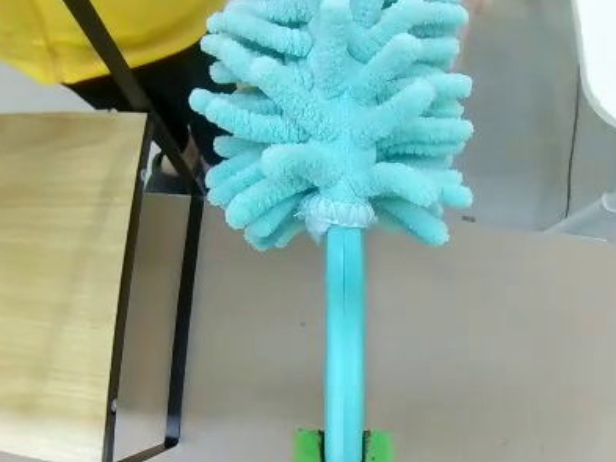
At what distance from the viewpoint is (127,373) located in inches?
16.93

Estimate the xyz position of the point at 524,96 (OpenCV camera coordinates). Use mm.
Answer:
(598, -387, 1476)

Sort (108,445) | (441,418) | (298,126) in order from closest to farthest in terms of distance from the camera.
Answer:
1. (298,126)
2. (108,445)
3. (441,418)

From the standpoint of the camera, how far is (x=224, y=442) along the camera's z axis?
0.42m

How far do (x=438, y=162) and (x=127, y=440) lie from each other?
377 mm

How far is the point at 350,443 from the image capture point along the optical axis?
124 millimetres

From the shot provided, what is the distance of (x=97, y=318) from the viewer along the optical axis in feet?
0.92

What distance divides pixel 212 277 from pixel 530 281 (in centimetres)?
26.3

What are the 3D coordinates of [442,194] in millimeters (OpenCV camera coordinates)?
(33, -9, 137)

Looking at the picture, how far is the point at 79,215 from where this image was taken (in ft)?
0.97

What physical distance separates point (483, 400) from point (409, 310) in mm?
95

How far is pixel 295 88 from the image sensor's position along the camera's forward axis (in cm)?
13.2

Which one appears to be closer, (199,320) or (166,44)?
(199,320)

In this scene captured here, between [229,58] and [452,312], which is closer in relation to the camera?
[229,58]

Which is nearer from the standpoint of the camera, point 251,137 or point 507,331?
point 251,137

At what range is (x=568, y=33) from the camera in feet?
5.02

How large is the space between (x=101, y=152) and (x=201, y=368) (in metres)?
0.20

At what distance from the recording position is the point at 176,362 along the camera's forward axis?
0.43 metres

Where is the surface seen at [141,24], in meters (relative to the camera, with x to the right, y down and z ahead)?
(-0.174, -0.222, 0.558)

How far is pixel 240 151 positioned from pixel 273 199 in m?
0.02

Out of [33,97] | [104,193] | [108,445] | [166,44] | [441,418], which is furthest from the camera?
[33,97]

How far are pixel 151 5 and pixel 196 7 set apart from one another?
0.06m

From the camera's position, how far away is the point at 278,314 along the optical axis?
44.2 centimetres
